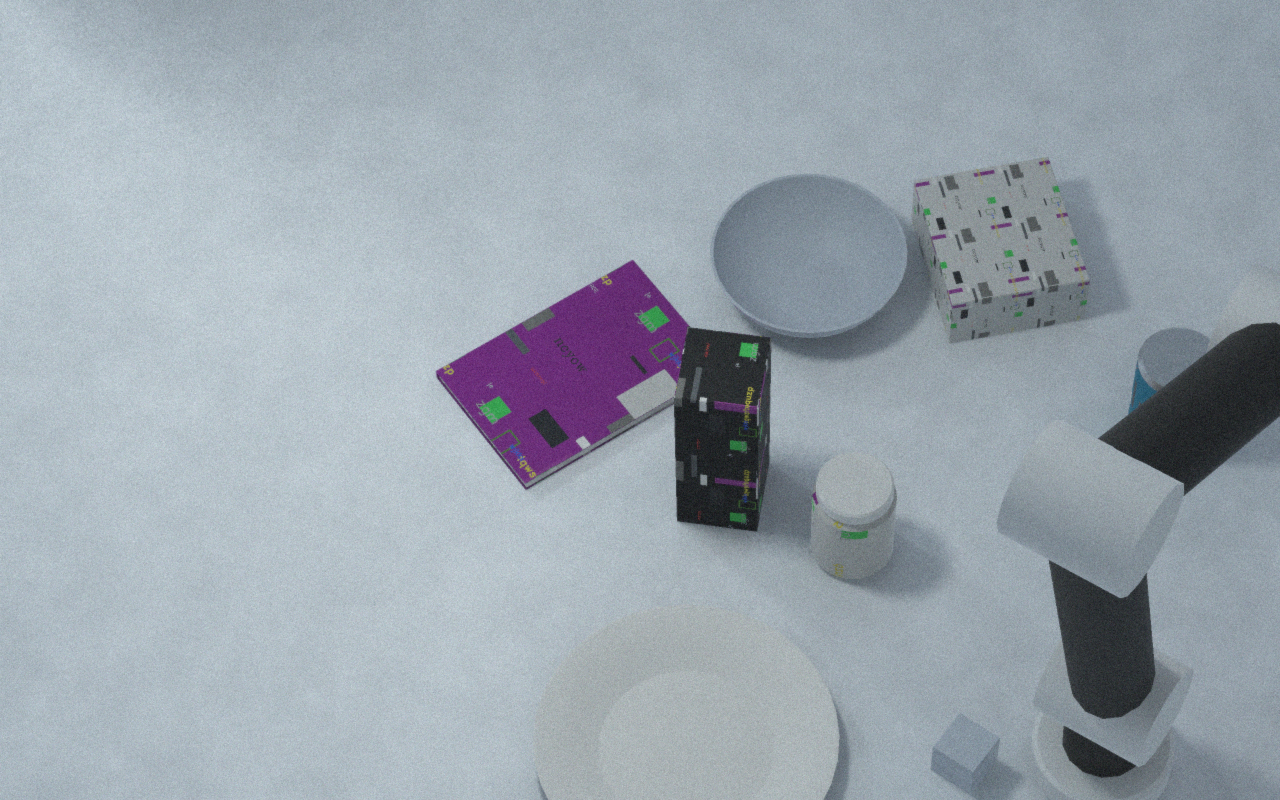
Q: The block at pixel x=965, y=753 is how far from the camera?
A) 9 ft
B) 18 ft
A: A
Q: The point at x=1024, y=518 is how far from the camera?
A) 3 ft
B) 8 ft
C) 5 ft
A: B
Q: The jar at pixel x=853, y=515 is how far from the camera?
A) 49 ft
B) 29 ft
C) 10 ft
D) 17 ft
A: C
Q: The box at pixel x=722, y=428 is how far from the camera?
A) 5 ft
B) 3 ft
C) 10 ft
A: C
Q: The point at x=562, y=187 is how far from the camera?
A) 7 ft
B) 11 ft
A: B
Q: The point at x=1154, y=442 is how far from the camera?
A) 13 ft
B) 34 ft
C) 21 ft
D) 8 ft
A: D
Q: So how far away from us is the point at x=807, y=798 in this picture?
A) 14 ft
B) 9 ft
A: B
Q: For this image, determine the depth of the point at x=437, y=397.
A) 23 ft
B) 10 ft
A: B
